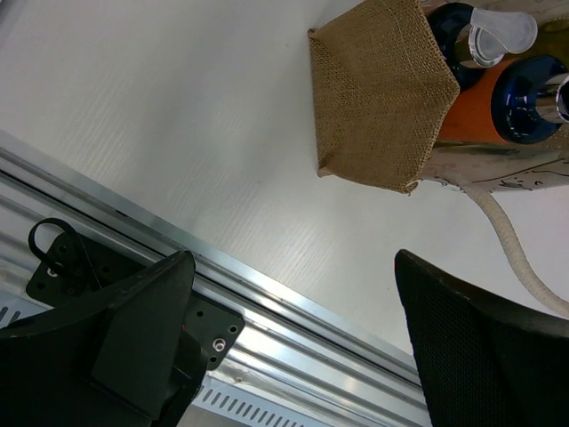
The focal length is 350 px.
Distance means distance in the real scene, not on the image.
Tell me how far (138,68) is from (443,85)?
0.809ft

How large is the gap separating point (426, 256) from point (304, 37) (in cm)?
28.0

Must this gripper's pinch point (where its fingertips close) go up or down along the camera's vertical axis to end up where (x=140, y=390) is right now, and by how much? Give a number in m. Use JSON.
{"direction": "down", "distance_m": 0.032}

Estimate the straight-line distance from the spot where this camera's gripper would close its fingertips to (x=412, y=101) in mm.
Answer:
156

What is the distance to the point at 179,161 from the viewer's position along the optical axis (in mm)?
325

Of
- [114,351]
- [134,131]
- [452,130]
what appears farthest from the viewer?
[134,131]

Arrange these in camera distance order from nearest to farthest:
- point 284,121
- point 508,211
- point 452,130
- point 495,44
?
point 495,44 < point 452,130 < point 284,121 < point 508,211

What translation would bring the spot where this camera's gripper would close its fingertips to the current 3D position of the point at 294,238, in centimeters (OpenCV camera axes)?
(0.5, 0.7, 22.2)

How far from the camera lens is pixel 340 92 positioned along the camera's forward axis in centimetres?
30.9

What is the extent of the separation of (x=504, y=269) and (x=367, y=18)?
0.378 metres

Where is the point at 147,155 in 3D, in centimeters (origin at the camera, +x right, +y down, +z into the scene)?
(-13.0, -5.4, 31.7)

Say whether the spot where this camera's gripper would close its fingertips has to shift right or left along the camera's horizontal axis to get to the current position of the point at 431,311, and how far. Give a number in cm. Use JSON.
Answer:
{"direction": "right", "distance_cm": 4.4}

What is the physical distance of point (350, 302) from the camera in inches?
16.04

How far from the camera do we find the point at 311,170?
0.357 metres

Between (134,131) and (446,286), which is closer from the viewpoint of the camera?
(446,286)

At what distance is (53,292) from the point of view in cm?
32.0

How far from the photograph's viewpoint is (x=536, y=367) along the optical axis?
61 millimetres

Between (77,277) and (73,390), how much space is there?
296mm

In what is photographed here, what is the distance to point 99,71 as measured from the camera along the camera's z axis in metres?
0.292

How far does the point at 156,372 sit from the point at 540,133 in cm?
25.0

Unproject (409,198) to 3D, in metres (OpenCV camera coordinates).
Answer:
(0.136, -0.017, 0.393)

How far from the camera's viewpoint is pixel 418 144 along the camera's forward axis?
216 mm

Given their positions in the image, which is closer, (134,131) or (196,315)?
(134,131)

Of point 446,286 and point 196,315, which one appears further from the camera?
point 196,315

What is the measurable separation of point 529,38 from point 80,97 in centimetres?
32.5

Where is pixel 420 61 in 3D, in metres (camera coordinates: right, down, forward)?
(0.080, -0.092, 0.209)

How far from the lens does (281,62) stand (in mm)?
325
